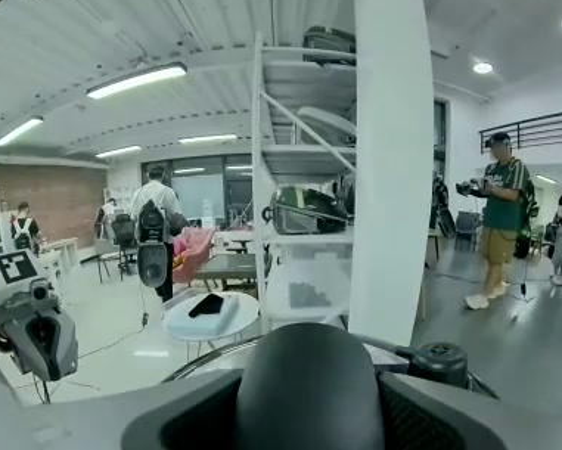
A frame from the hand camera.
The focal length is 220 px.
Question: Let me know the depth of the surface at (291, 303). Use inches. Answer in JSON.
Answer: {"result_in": 46.8}

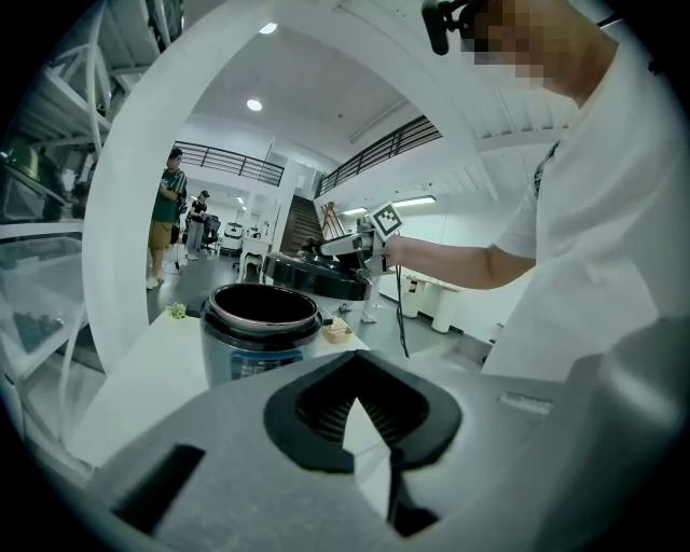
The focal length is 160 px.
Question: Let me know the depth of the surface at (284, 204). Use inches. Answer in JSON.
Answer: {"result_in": 95.2}

